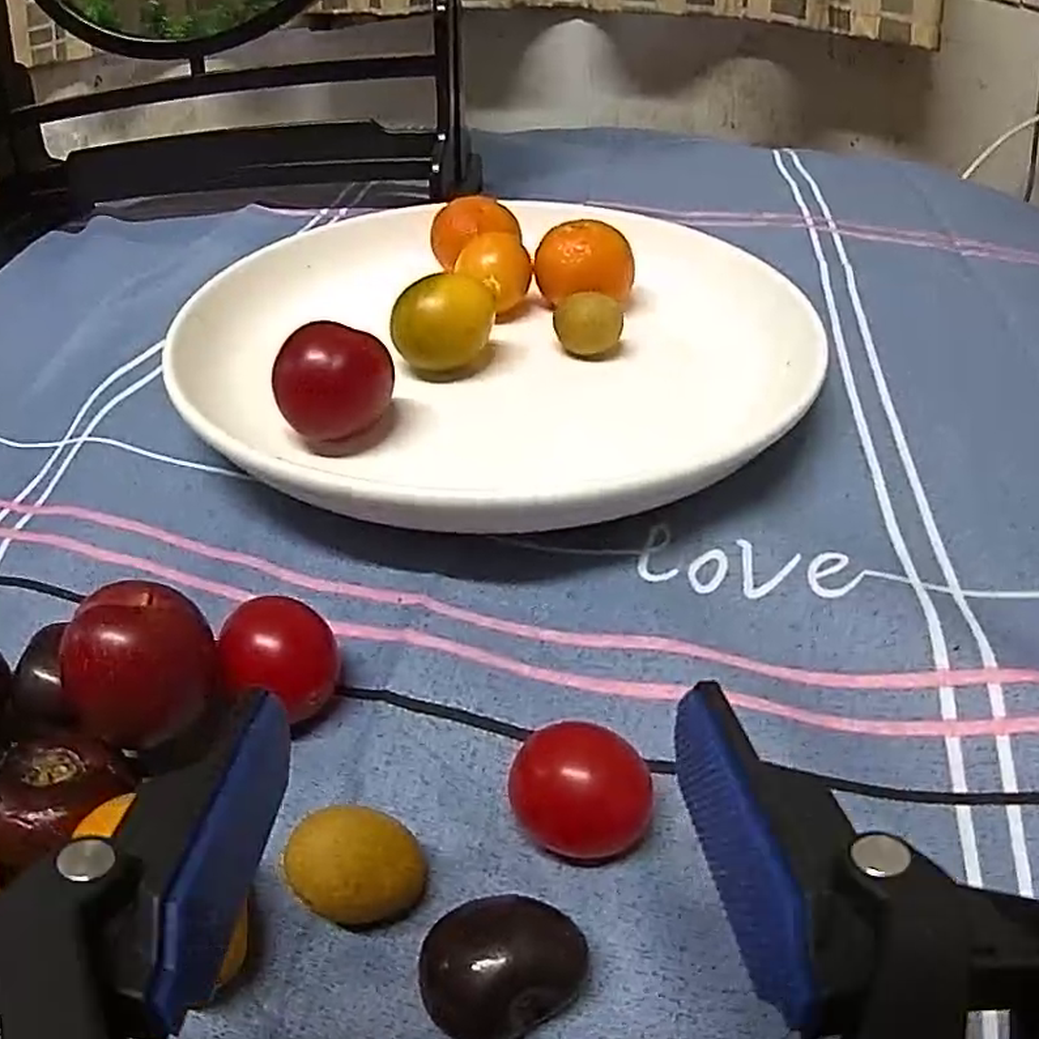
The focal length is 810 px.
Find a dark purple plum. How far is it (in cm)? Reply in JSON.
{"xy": [501, 969], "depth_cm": 12.2}
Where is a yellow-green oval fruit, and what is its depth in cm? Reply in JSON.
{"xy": [356, 865], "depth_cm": 14.2}
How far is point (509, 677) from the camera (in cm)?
19.7
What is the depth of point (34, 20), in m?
1.019
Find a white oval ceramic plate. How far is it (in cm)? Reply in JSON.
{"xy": [706, 455], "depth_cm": 21.6}
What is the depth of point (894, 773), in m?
0.163
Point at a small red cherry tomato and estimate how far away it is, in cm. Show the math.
Location: (579, 791)
Opposite edges: (507, 792), (654, 792)
Size in the image = 654 - 507 = 147 px
Actual size ≈ 3.0 cm
Distance from the camera = focal length × actual size / size in the image = 810 × 3.0 / 147 = 16.5 cm
